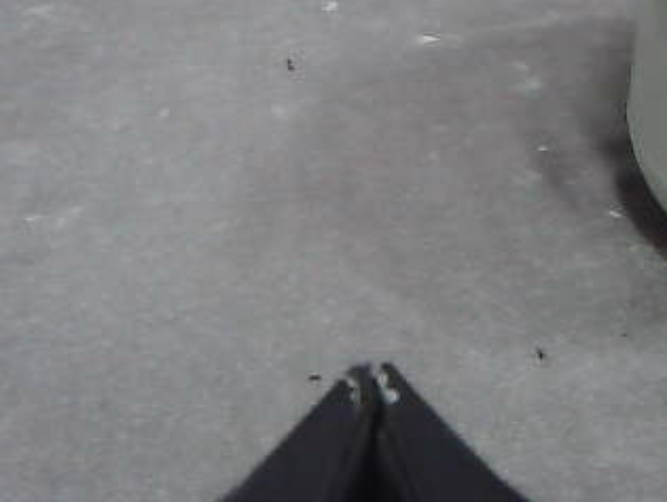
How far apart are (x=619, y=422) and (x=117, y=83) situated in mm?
331

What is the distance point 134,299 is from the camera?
0.354m

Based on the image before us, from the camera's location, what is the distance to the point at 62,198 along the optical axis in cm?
41.7

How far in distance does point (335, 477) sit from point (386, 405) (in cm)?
2.0

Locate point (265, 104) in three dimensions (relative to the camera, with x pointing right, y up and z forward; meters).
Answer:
(-0.033, 0.072, 0.472)

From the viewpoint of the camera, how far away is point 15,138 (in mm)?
466

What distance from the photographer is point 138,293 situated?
0.357 m

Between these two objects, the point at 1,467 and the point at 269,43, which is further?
the point at 269,43

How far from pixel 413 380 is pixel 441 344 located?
0.019m

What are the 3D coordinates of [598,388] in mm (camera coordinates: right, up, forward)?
(81, -42, 295)

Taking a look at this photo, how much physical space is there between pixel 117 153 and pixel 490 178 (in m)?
0.172

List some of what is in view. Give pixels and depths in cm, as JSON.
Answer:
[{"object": "table", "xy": [104, 244], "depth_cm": 38.5}]

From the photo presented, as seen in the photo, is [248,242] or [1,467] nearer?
[1,467]

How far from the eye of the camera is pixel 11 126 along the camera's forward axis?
18.80 inches

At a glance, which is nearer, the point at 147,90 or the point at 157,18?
the point at 147,90

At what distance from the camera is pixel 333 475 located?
99mm

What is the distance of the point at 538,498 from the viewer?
0.867ft

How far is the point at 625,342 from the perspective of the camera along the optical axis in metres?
0.310
